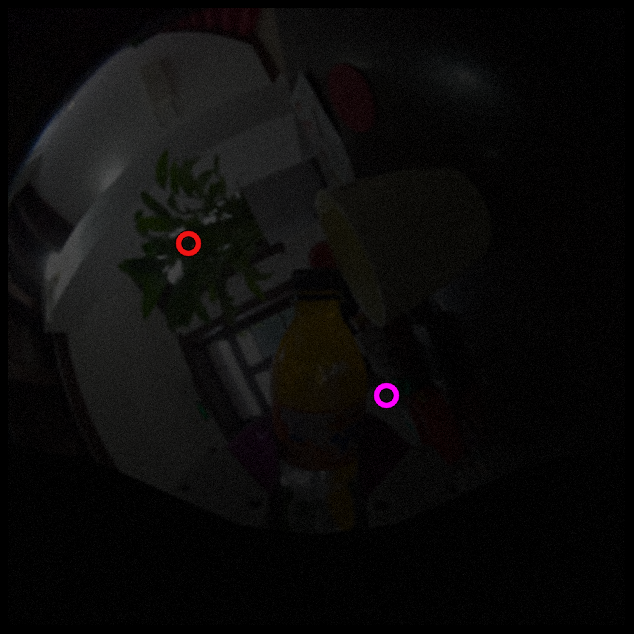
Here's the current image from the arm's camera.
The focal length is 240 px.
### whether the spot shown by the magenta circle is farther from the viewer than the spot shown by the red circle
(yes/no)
yes

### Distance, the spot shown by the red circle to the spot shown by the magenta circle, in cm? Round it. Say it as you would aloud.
three hundred thirty-four centimetres

